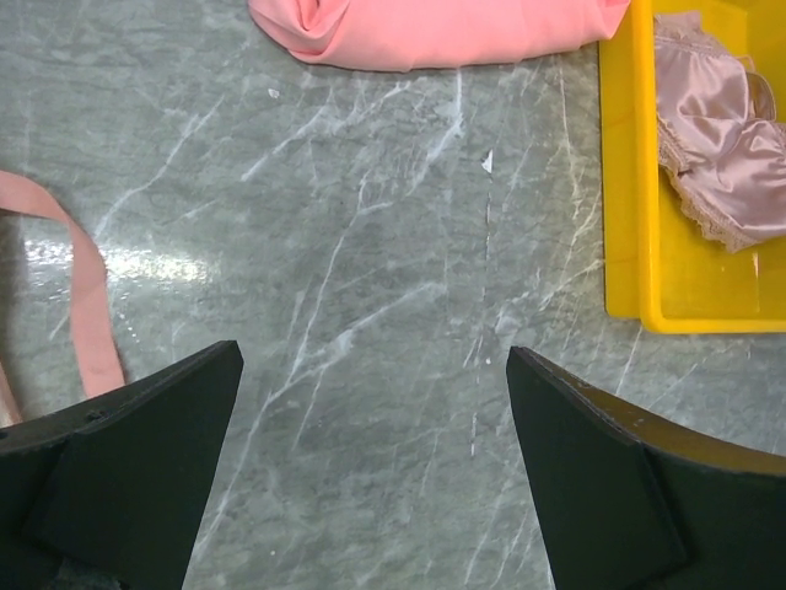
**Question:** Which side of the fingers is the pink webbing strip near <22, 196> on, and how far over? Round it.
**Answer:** 20 cm to the left

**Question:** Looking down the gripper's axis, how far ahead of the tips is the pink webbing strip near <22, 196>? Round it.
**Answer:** about 13 cm

